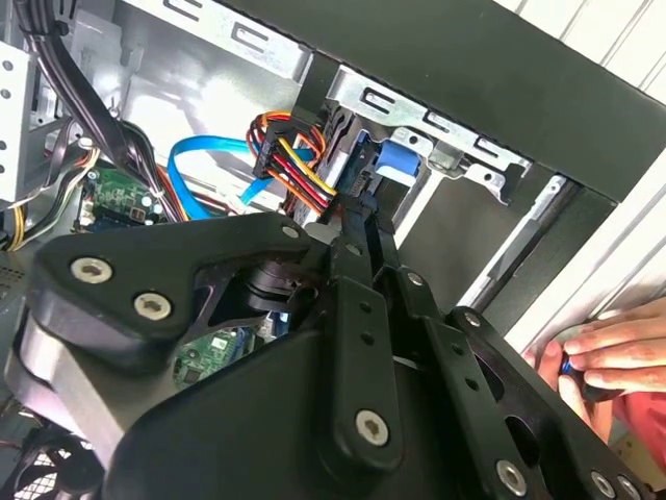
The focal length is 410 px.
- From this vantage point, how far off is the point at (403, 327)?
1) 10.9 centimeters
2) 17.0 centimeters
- 1
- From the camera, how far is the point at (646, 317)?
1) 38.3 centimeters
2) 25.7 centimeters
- 1
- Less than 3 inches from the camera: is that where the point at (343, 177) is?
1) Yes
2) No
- 2
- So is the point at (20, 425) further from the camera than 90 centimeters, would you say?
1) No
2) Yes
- 1
